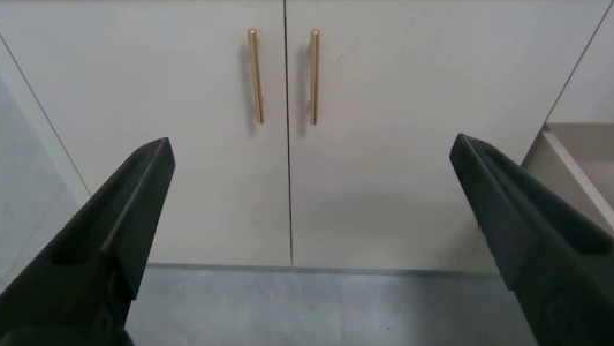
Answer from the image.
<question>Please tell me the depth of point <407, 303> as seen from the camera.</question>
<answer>around 36.6 in</answer>
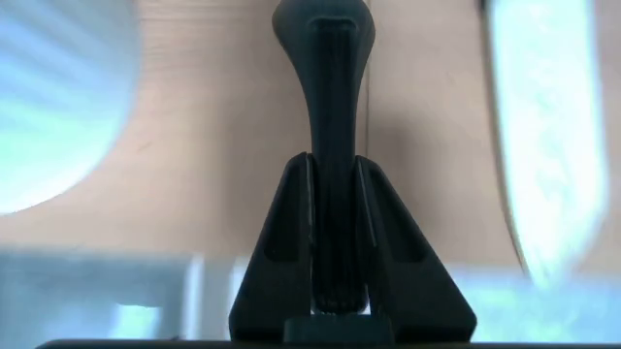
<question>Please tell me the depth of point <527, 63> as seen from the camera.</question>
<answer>around 6.5 in</answer>
